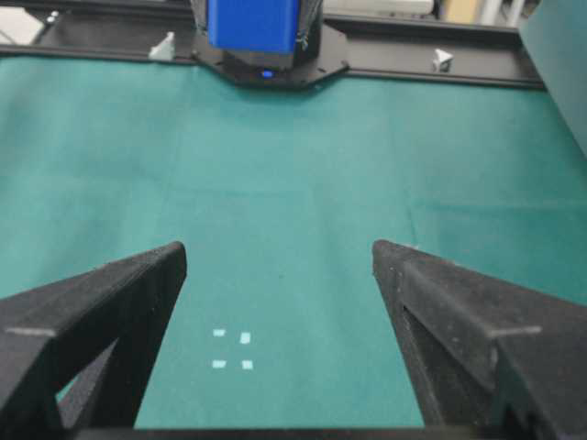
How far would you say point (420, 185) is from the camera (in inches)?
23.82

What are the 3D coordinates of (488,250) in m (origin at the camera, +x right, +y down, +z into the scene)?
(0.181, 0.020, 0.545)

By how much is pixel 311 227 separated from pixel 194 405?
0.203 metres

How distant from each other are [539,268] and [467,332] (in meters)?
0.475

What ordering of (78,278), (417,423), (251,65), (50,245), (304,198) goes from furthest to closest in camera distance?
(251,65) → (304,198) → (50,245) → (417,423) → (78,278)

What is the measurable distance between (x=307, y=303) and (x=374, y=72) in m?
0.381

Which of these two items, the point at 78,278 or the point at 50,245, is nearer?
the point at 78,278

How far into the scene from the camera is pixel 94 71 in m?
0.702

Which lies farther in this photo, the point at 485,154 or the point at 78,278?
the point at 485,154

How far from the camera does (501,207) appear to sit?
0.593 m

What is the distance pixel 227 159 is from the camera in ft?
1.986

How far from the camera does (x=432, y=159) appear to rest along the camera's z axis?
0.642m

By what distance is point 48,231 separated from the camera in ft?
1.671

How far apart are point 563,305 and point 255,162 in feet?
1.694

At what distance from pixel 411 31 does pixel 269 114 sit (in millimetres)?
296

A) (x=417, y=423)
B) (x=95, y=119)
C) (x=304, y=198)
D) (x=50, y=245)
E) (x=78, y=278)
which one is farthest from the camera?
(x=95, y=119)

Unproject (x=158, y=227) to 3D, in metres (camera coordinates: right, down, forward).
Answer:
(-0.116, -0.001, 0.526)

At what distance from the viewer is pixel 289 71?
28.02 inches

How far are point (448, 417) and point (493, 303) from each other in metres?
0.031

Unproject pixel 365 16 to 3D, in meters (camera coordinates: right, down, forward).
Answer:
(0.107, -0.303, 0.849)

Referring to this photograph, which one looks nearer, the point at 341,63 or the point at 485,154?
the point at 485,154

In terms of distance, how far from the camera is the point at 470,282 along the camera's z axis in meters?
0.117

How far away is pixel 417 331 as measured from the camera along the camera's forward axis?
5.39 inches
